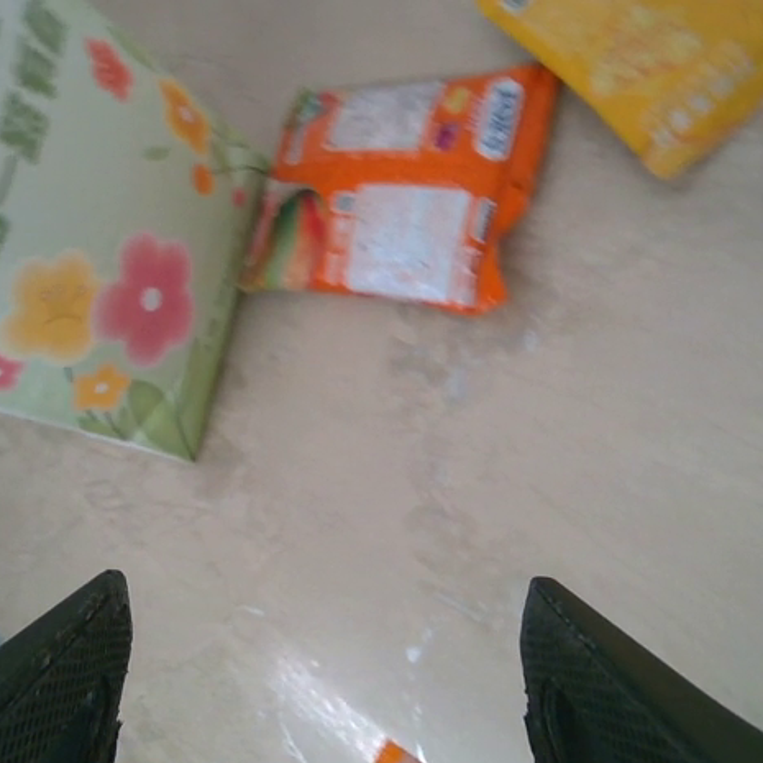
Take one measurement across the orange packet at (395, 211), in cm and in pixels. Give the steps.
Physical size ≈ 12.0 cm
Edge pixels: (387, 295), (409, 84)
Size in the image = √((409 - 387)² + (295 - 84)²) = 212 px
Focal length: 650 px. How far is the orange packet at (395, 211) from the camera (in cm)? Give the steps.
Distance = focal length × physical size / size in the image = 650 × 12.0 / 212 = 36.8 cm
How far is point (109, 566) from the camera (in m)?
0.428
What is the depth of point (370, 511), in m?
0.339
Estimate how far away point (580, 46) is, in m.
0.309
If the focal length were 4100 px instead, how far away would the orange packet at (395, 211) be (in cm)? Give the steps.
Distance = focal length × physical size / size in the image = 4100 × 12.0 / 212 = 232.1 cm
